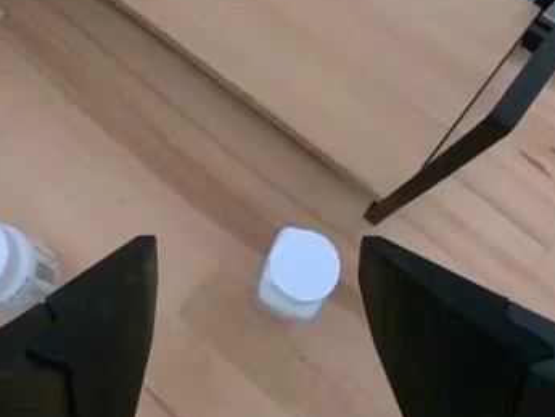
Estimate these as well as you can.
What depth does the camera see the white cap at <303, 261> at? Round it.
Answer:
28 cm
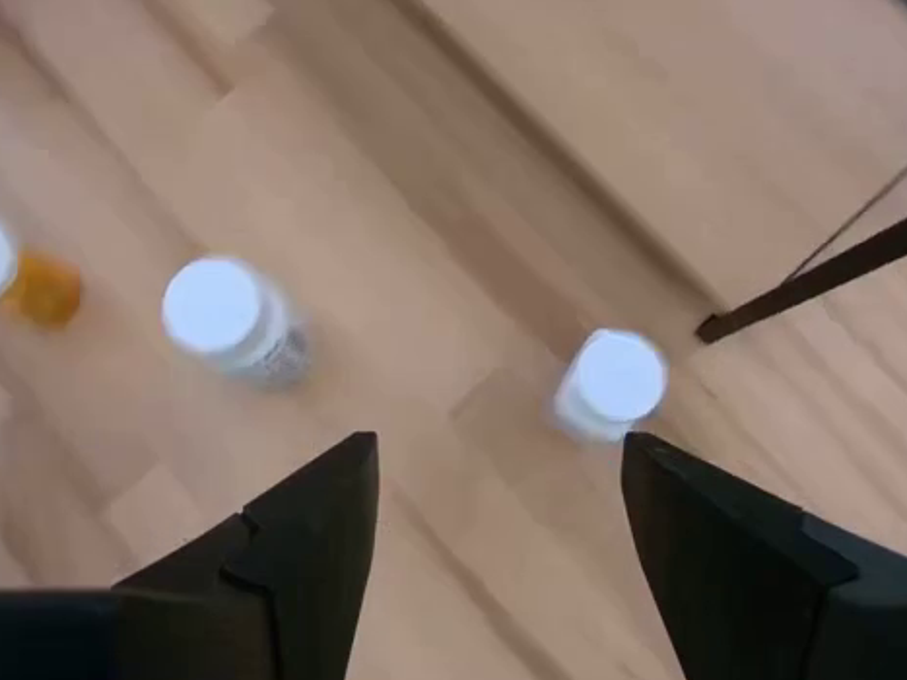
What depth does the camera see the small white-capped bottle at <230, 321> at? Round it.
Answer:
27 cm
